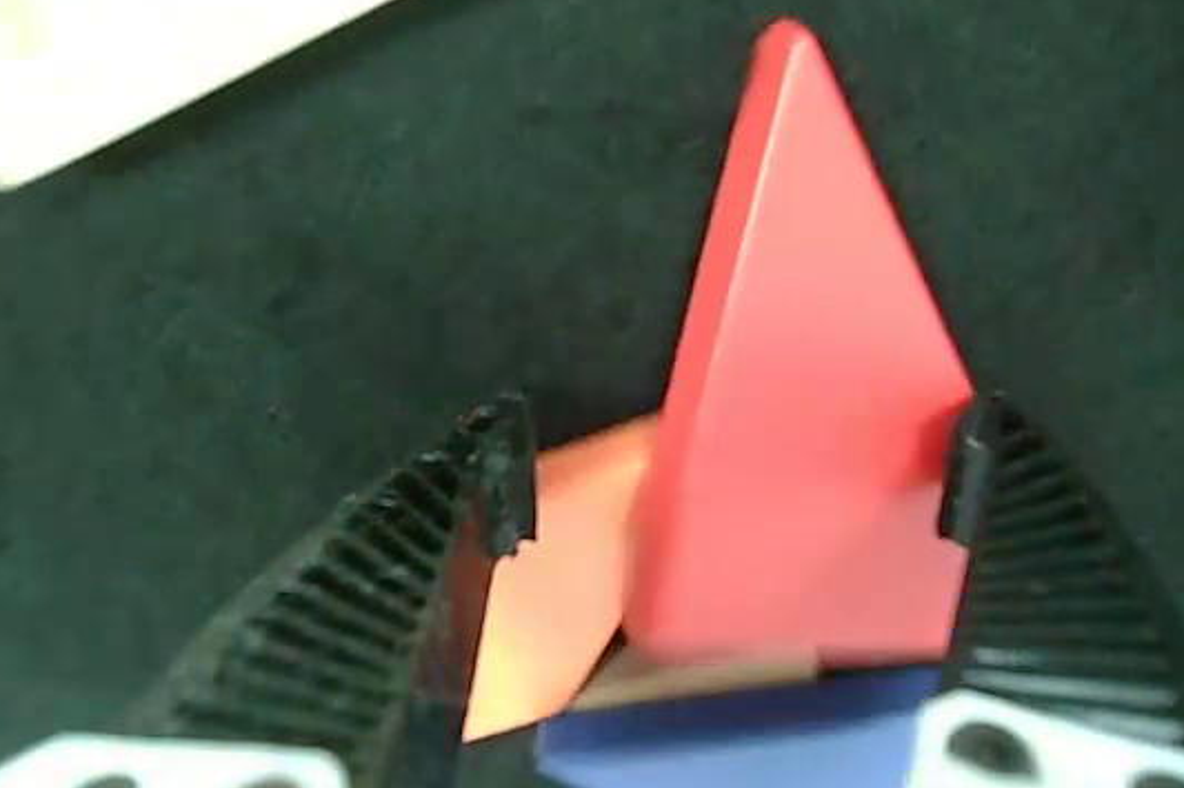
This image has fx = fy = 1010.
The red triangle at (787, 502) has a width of 3cm.
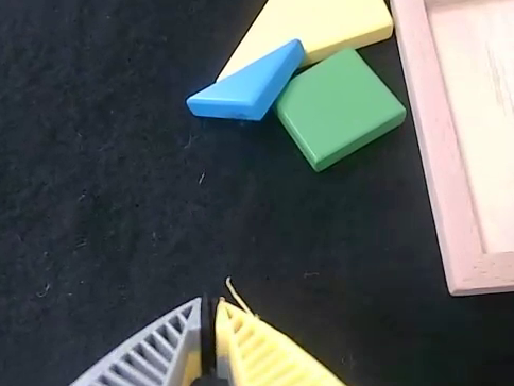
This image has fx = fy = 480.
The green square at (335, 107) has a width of 4cm.
